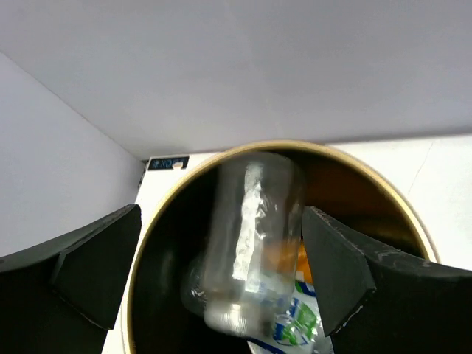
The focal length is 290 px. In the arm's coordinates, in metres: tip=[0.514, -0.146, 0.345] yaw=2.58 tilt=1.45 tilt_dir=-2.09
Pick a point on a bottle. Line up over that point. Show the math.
Bottle: at (249, 262)
Spot straight below the gripper: (267, 262)
Error right in the picture ≈ -0.013 m
Error up in the picture ≈ 0.000 m
Picture right, in the arm's axes = (cos(yaw), sin(yaw)) = (cos(2.58), sin(2.58)) = (-0.846, 0.533)
Picture up, in the arm's axes = (-sin(yaw), cos(yaw)) = (-0.533, -0.846)
Move = error right * picture right + error up * picture up = -0.013 * (-0.846, 0.533) + 0.000 * (-0.533, -0.846) = (0.011, -0.007) m
Target = tip + move = (0.514, -0.146) + (0.011, -0.007) = (0.525, -0.153) m
Distance to move = sqrt(0.011^2 + (-0.007)^2) = 0.013 m
Lined up before moving (within 0.02 m)? 0.013 < 0.02, so yes
